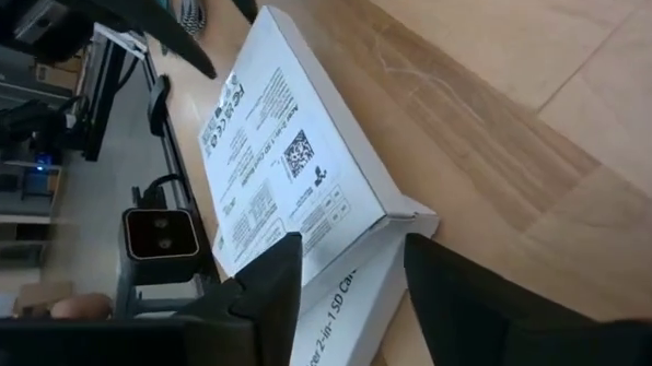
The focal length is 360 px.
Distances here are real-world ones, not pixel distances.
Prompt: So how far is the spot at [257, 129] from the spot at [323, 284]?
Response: My estimate is 7.2 cm.

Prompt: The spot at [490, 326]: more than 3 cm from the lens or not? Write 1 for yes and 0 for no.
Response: 1

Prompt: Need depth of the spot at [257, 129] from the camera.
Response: Roughly 15.5 cm.

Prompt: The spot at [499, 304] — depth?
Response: It's 6.4 cm away.

